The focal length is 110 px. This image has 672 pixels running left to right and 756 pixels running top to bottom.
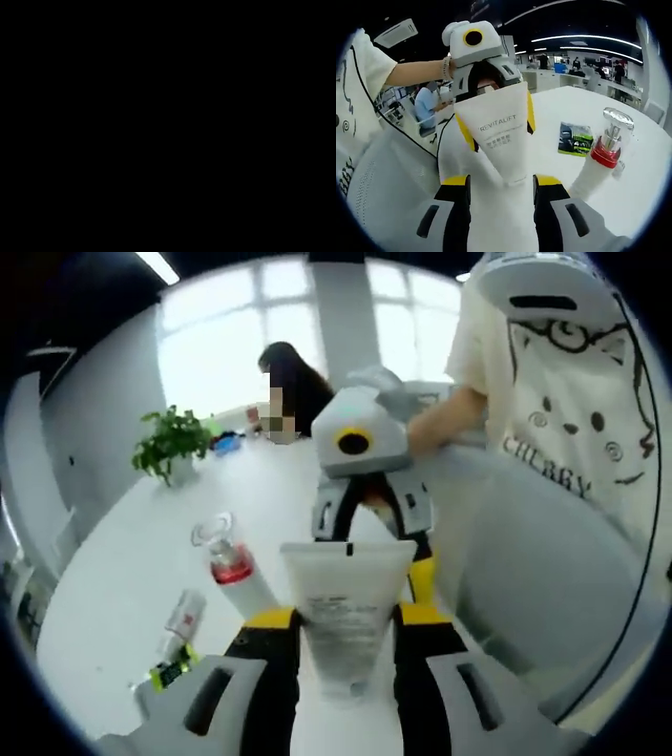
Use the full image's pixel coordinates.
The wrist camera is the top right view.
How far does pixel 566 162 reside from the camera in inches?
8.78

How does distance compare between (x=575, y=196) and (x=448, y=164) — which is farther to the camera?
(x=448, y=164)

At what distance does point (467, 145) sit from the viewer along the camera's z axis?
0.336 m

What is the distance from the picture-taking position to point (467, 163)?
269 mm

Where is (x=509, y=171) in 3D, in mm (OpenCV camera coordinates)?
(10, 59, 139)

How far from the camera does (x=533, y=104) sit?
0.562 metres

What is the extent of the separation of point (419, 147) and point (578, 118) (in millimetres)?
558

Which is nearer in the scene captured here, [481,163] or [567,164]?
[567,164]

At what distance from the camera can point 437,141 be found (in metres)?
0.375

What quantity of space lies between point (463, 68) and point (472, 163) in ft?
0.725

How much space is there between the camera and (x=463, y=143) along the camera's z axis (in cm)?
34.9

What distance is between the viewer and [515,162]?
0.428 feet

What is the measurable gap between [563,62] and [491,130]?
544.1cm

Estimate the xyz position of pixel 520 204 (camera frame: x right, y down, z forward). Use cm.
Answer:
(3.3, 13.9, 16.3)

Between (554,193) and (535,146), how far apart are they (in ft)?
0.754

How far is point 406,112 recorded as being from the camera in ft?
3.324

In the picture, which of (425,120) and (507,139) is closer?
(507,139)
